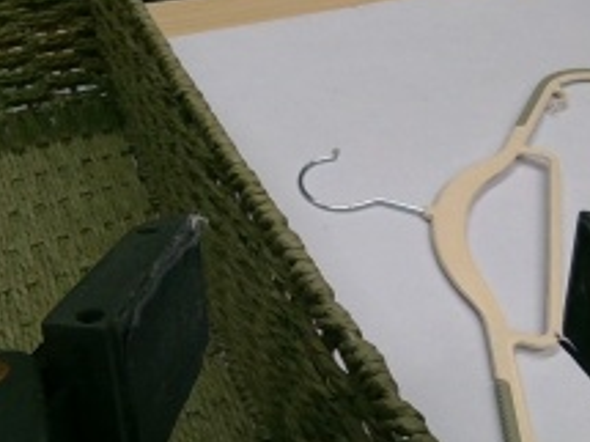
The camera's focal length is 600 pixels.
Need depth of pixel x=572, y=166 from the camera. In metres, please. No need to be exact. 0.38
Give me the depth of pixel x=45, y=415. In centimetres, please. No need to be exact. 6
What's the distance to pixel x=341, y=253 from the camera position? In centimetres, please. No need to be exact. 32
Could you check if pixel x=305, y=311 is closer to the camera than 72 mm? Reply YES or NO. NO.
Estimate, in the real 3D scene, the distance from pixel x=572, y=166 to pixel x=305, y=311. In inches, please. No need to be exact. 12
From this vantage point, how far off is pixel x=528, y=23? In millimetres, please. 526
